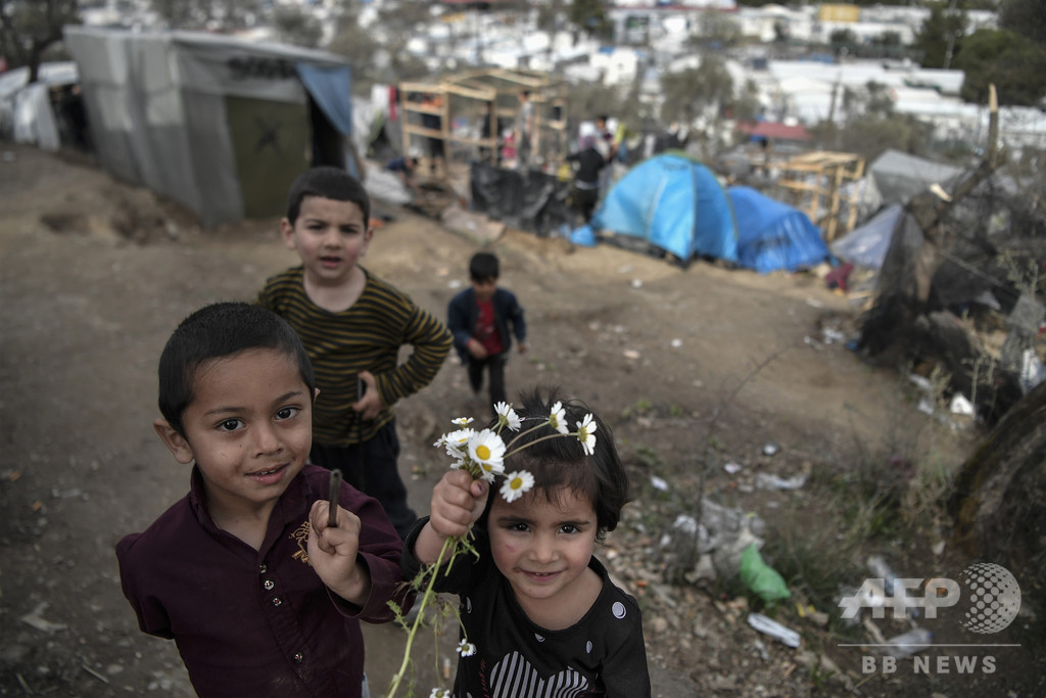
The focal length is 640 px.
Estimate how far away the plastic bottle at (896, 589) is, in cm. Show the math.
Edges: (874, 556), (905, 618)
Real size: about 34.8 cm
Size in the image = sqrt((905 - 874)^2 + (618 - 556)^2) = 69 px
Depth = focal length * real size / size in the image = 640 * 34.8 / 69 = 322.8 cm
